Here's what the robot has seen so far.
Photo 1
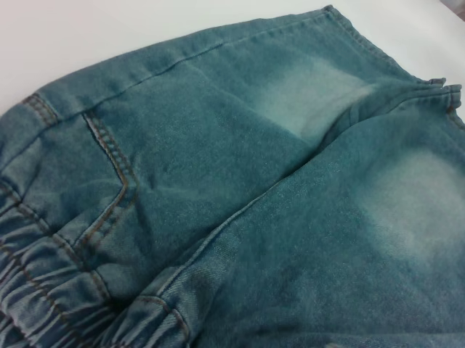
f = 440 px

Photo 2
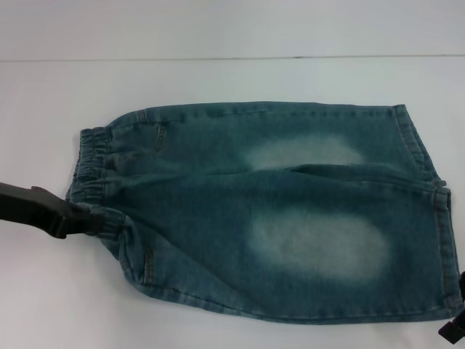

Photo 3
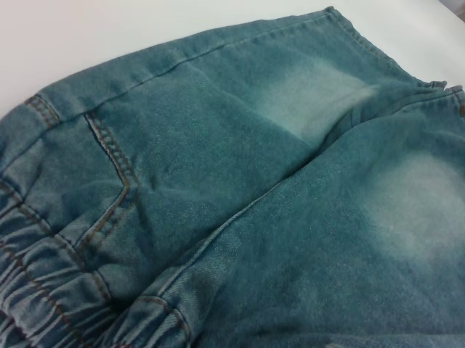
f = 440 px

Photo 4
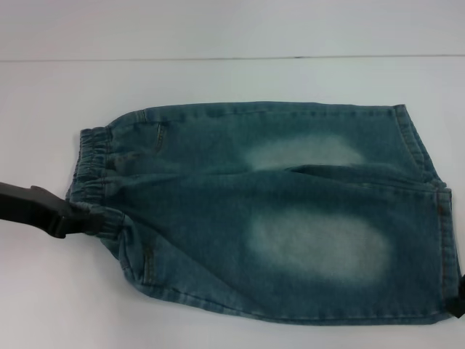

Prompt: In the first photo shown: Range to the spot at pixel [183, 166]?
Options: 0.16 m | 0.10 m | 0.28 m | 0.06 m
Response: 0.28 m

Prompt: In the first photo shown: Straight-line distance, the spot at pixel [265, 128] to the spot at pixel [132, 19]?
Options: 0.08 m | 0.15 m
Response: 0.15 m

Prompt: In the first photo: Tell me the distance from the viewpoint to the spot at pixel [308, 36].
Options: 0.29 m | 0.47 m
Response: 0.47 m

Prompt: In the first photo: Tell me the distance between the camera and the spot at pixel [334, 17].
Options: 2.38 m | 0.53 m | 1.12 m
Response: 0.53 m

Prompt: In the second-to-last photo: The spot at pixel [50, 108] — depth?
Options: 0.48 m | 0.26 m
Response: 0.26 m

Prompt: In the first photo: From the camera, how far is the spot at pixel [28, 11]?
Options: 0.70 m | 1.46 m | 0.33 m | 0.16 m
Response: 0.33 m

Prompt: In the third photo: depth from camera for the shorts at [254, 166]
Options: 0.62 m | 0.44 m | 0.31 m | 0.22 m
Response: 0.31 m

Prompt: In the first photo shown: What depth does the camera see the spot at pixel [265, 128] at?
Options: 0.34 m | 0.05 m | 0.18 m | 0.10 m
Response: 0.34 m

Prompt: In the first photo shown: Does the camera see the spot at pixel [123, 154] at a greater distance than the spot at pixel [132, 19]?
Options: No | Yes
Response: No

